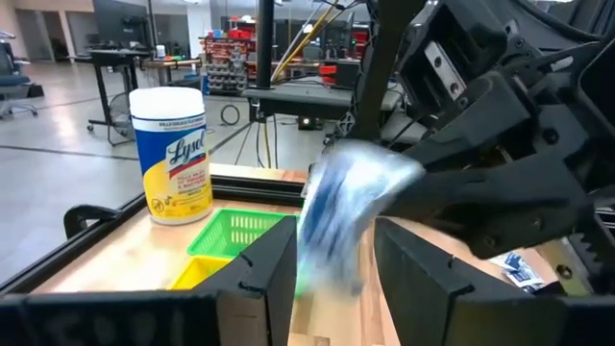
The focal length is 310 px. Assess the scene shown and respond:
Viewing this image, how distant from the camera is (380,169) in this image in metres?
0.12

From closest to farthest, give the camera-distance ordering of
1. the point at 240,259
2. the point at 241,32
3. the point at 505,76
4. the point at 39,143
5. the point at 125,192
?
the point at 240,259 → the point at 505,76 → the point at 125,192 → the point at 39,143 → the point at 241,32

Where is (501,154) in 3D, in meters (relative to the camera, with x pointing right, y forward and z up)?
(0.087, 0.141, 0.010)

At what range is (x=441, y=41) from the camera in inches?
7.19

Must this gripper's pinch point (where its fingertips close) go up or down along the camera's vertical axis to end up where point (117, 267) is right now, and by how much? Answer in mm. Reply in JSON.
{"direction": "down", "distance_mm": 105}

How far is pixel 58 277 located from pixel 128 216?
0.14 metres

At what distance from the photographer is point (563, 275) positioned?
131mm

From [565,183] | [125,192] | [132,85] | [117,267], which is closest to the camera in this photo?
[565,183]

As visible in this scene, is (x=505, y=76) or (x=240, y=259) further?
(x=505, y=76)

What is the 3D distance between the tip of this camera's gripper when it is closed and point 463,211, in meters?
0.07

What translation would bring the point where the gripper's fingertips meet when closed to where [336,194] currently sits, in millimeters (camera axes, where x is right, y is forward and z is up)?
(0, 14, 12)

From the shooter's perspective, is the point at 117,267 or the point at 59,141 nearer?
the point at 117,267

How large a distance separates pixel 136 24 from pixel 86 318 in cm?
471.9

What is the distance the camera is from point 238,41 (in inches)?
208.22

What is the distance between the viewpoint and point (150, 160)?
1.554 ft

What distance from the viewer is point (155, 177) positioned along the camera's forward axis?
0.48 metres

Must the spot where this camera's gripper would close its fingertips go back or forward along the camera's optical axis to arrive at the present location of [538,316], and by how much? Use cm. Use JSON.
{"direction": "back", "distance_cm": 7.0}

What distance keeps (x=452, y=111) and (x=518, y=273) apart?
1.249 feet

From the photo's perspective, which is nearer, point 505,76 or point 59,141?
point 505,76

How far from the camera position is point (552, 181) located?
11.5cm

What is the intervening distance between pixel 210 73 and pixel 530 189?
5.79 meters

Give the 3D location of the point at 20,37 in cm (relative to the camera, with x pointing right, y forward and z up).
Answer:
(-477.8, 509.9, 229.1)

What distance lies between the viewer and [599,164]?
0.13m

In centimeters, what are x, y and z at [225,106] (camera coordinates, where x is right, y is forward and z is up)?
(-135.9, 497.9, 111.5)

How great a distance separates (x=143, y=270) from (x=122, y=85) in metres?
4.93

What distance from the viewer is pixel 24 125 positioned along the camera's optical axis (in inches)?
162.68
